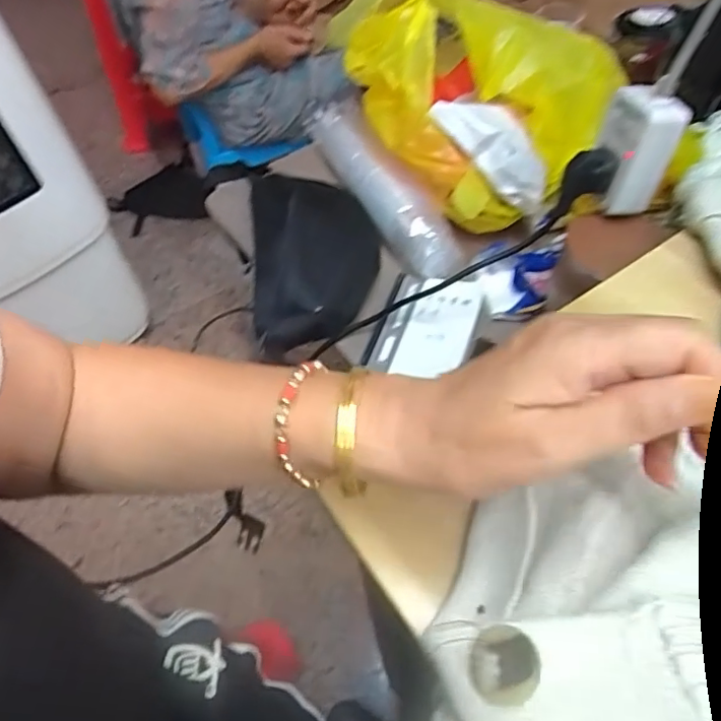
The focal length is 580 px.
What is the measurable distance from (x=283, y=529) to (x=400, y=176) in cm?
67.4

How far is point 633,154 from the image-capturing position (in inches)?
17.45

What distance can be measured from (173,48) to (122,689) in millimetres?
1043

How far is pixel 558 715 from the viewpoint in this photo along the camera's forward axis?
0.203m

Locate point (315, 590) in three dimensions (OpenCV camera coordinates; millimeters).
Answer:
(-78, 396, 994)

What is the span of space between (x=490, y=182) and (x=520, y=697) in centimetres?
50.6

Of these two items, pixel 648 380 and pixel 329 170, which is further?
pixel 329 170

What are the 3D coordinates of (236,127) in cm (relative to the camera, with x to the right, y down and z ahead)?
(-26.2, -49.0, 121.6)

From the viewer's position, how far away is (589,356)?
0.197 metres

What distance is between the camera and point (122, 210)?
5.084 ft

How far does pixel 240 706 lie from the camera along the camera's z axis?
13.24 inches

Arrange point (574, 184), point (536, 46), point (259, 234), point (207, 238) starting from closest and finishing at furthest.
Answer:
point (574, 184), point (536, 46), point (259, 234), point (207, 238)

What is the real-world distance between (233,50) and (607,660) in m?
1.247

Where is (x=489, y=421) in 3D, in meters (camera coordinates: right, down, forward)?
(0.046, 0.022, 0.204)

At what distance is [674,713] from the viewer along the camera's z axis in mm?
192

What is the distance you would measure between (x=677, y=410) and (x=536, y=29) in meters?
0.541

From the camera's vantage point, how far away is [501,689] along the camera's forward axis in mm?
210

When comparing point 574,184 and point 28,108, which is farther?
point 28,108

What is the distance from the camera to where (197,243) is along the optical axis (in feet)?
4.831

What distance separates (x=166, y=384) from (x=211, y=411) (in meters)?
0.037

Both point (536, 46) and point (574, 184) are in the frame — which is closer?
point (574, 184)

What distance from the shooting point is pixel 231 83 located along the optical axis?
1.169 metres

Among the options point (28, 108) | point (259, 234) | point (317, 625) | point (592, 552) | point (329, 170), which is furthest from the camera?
point (317, 625)
